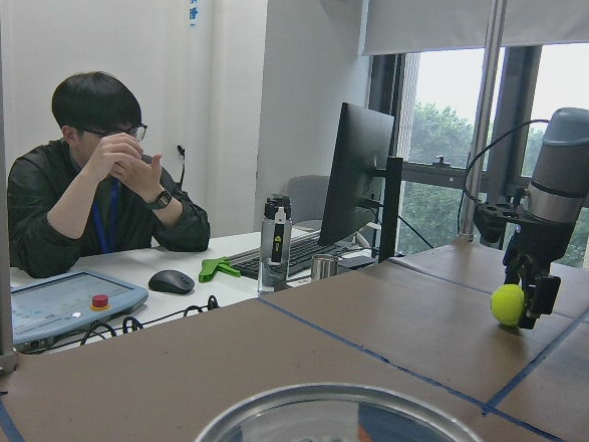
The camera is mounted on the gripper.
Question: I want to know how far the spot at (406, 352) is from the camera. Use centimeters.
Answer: 63.9

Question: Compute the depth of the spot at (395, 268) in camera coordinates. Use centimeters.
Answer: 103.9

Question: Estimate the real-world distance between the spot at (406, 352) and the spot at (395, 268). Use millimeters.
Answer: 412

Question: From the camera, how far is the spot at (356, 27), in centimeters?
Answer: 282.2

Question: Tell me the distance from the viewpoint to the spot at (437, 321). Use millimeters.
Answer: 752

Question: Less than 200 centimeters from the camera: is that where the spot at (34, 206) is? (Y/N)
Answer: Y

